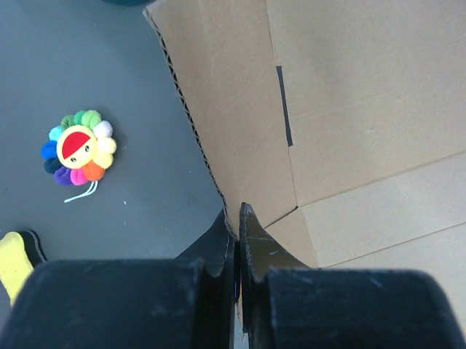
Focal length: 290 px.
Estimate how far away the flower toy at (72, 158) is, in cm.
26.2
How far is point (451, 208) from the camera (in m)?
0.241
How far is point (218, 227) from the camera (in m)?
0.110
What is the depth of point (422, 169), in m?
0.241
